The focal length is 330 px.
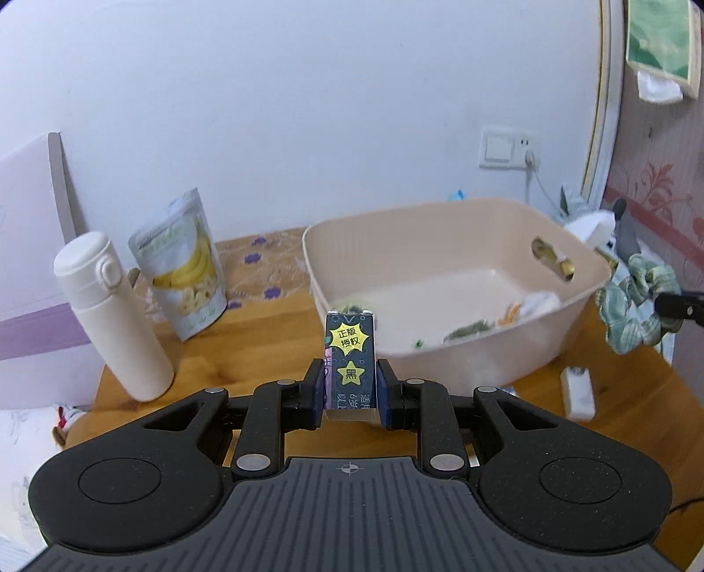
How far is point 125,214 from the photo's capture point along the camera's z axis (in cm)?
47.8

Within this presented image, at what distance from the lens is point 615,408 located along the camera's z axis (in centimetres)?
25.5

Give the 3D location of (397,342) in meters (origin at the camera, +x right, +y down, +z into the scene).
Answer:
(0.053, 0.061, 0.358)

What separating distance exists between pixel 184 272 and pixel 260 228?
24.9 centimetres

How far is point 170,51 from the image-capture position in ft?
1.143

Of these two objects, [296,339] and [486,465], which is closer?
[486,465]

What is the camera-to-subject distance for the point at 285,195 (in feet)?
1.816

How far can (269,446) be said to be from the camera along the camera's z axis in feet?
0.220

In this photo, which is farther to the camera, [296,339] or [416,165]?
[416,165]

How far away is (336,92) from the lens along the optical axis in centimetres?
46.8

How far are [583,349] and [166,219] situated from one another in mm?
519

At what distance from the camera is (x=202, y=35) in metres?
0.350

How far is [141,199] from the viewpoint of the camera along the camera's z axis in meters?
0.474

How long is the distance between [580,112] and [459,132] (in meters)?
0.394

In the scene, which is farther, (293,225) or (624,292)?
(293,225)

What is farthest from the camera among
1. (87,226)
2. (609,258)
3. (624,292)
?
(87,226)

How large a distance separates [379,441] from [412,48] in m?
0.578

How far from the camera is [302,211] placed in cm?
58.1

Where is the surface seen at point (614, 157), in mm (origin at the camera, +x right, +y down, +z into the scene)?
(699, -344, 604)

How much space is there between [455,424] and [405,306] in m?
0.331

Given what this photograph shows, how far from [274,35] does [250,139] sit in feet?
0.589

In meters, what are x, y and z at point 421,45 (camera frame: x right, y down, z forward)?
(0.124, -0.416, 0.444)

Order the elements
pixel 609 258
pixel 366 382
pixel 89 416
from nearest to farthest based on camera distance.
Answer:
pixel 366 382 < pixel 89 416 < pixel 609 258
